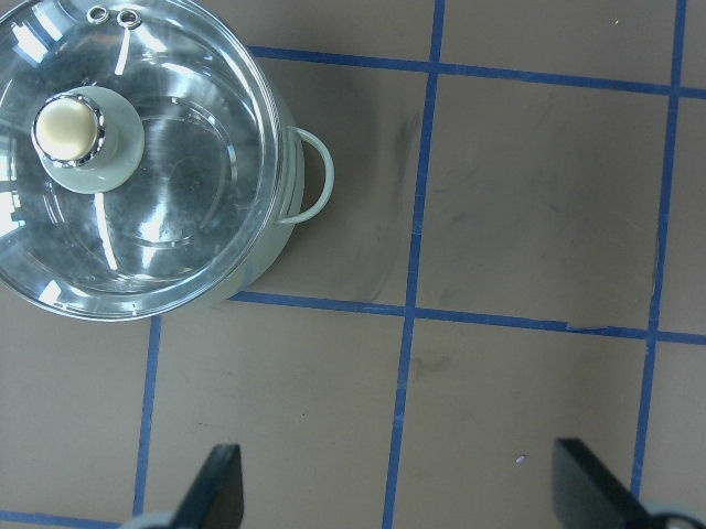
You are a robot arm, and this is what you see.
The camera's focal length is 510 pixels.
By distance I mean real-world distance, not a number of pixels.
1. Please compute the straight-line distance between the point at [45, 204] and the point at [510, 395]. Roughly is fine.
approximately 44 centimetres
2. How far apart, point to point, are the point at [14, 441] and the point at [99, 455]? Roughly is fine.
approximately 9 centimetres
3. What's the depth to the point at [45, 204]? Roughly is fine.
approximately 40 centimetres
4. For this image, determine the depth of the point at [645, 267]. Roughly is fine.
approximately 49 centimetres
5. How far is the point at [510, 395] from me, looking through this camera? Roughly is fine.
approximately 49 centimetres
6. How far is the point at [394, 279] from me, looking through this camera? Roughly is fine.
approximately 49 centimetres
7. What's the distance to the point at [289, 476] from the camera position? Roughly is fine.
approximately 49 centimetres
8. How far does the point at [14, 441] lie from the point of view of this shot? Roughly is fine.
approximately 49 centimetres
